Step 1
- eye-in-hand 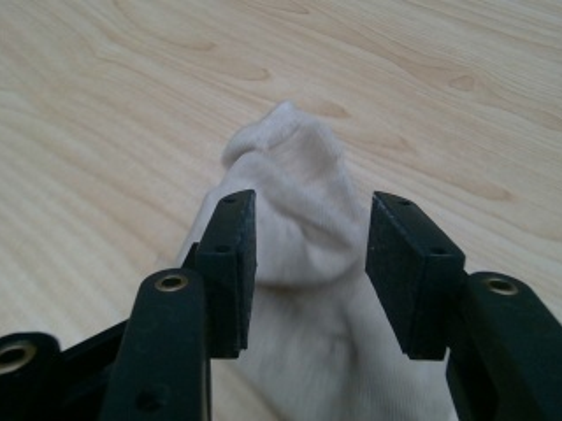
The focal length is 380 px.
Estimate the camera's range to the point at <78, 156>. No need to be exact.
18 cm
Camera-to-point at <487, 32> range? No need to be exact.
23 cm
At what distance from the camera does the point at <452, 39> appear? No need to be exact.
22 cm
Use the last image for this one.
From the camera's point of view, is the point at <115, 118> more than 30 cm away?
no
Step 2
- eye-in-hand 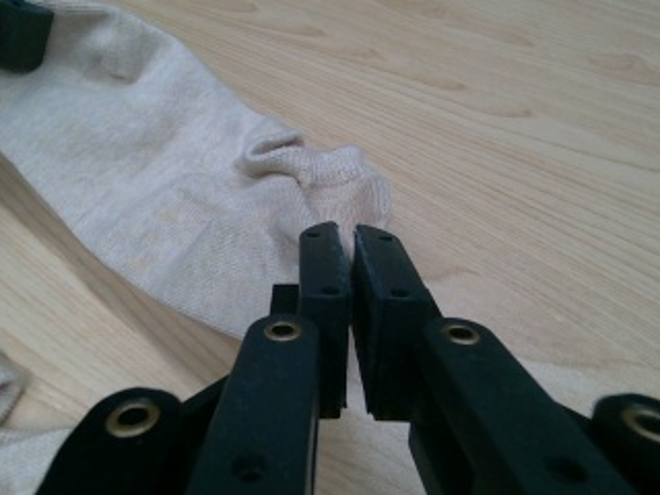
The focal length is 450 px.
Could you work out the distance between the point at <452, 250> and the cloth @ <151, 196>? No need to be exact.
10 cm
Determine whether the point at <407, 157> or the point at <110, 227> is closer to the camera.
the point at <110, 227>
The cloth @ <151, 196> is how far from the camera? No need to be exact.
13 cm
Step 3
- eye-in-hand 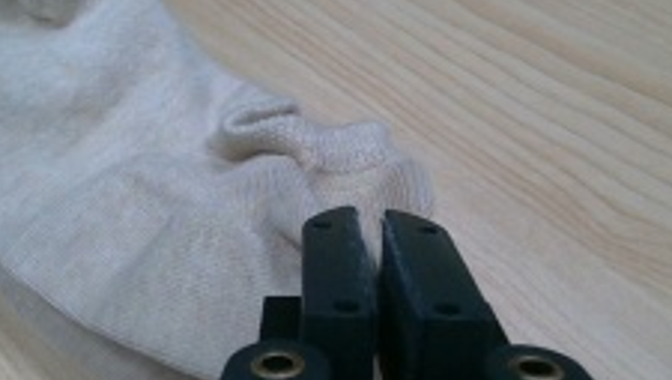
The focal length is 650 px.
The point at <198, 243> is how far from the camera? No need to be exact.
11 cm
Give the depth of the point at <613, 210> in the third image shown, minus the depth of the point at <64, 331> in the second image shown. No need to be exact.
4 cm
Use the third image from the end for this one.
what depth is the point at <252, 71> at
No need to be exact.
21 cm
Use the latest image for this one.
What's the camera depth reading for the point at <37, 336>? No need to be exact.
14 cm
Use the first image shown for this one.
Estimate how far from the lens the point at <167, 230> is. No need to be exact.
16 cm
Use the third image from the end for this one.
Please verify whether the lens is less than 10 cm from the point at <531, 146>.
no
